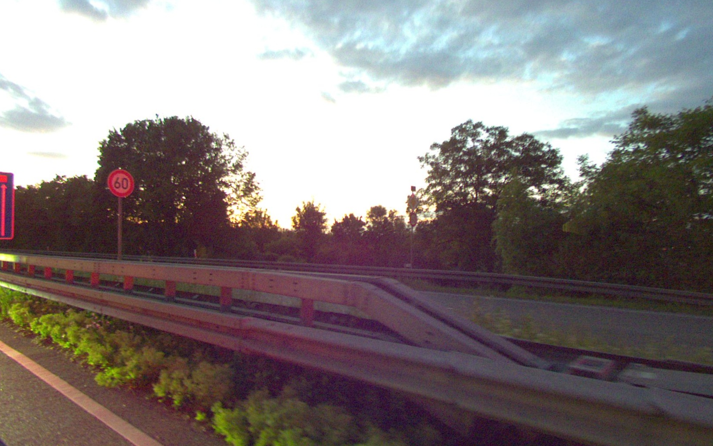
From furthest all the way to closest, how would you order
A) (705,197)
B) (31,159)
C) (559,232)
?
(31,159) → (559,232) → (705,197)

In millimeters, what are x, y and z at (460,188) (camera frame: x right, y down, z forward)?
(8345, -2682, 35601)

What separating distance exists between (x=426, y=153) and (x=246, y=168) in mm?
15049

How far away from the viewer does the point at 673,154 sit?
48.3ft

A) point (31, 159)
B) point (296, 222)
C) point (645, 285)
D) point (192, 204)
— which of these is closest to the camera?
point (645, 285)

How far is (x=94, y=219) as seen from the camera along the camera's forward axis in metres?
40.5

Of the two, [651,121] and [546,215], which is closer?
[651,121]

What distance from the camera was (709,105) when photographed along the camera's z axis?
12.7 m

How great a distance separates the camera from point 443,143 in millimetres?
37574

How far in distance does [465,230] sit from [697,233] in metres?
17.7

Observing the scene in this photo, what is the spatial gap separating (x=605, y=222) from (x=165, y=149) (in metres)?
28.5

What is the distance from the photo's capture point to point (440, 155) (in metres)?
35.3

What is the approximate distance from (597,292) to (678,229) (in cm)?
626

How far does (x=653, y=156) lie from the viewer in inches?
597

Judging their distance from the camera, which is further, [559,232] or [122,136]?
[122,136]

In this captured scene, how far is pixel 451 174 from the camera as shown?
113 ft

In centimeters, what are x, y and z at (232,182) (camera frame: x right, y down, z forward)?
(-947, -298, 3299)

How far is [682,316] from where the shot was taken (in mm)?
10805

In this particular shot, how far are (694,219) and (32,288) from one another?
19.3 metres

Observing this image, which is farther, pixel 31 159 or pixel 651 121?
pixel 31 159

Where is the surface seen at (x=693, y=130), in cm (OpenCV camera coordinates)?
(993, -264, 1334)

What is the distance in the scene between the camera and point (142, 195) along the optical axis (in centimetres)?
3080

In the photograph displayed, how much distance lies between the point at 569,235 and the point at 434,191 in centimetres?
1691
